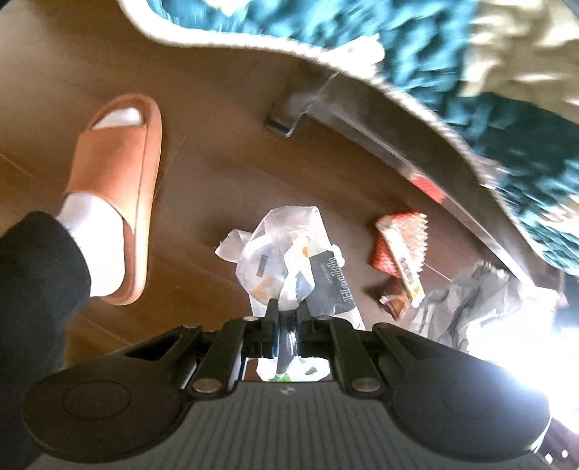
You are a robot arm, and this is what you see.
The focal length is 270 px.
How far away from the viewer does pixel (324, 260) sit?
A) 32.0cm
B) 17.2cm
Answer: B
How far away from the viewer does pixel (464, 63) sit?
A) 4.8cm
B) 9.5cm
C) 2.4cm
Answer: B
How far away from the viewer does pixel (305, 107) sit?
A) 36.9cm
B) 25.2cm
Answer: B
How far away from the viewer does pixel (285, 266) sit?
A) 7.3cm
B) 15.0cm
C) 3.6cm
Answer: B
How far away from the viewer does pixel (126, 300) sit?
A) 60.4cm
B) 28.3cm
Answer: B
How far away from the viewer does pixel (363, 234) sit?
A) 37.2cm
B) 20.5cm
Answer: A
